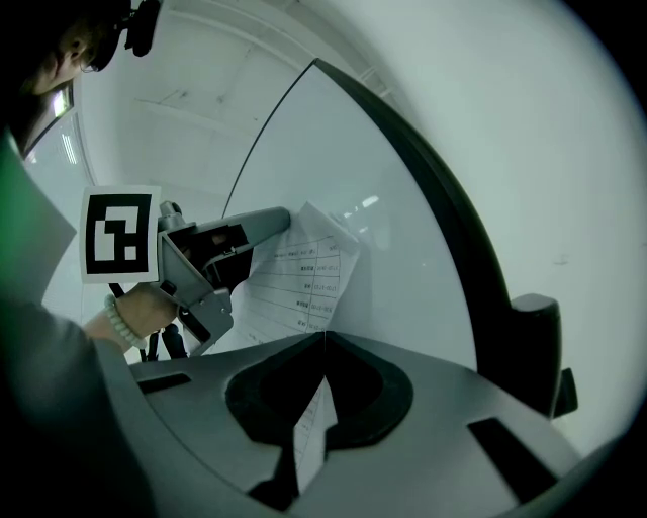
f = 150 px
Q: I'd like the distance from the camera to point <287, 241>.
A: approx. 0.171 meters
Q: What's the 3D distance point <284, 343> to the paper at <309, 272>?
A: approx. 0.072 meters
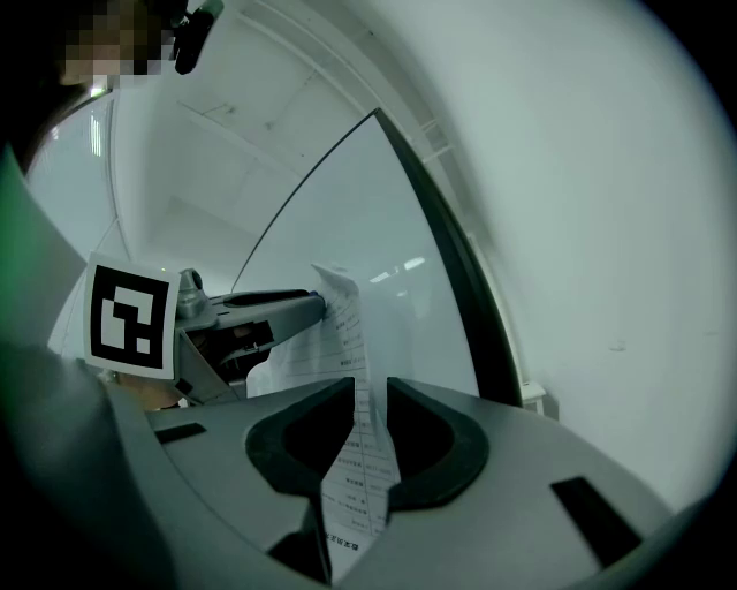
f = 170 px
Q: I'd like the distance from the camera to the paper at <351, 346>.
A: approx. 0.145 meters
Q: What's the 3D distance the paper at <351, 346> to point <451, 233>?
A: approx. 0.118 meters
